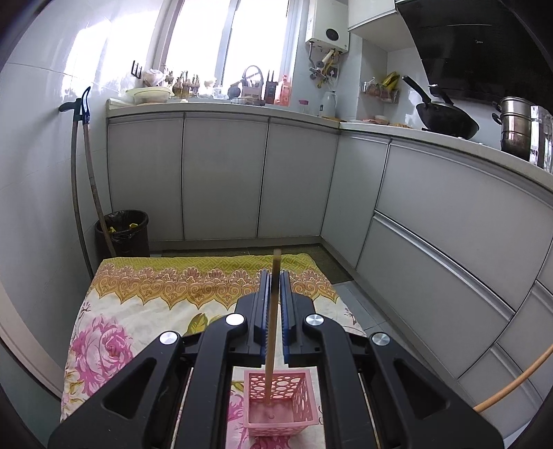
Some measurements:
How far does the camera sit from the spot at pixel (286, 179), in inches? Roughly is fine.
43 in.
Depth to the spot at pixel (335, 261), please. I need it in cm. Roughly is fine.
123 cm.
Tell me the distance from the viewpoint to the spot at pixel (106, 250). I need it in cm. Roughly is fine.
65 cm.
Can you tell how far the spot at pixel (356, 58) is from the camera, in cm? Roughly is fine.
114 cm.
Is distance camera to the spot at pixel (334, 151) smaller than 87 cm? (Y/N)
N.
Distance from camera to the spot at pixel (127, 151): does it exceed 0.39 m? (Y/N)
Y.
